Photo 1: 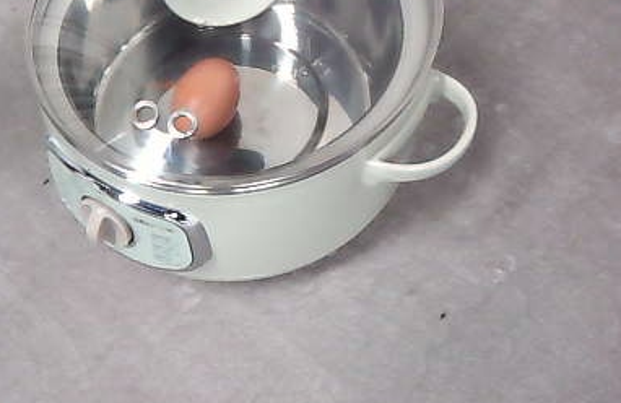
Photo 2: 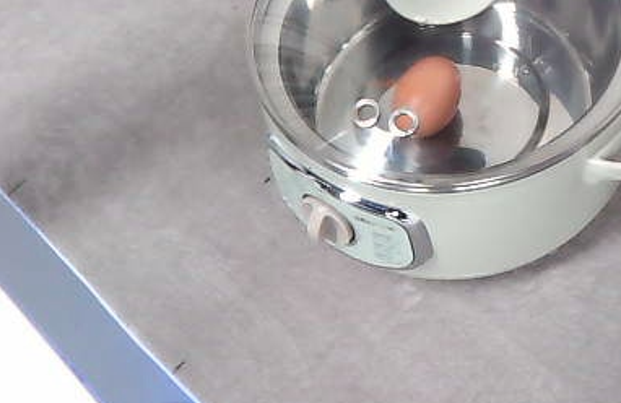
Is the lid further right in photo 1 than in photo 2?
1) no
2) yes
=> 1) no
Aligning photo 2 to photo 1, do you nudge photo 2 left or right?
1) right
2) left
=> 2) left
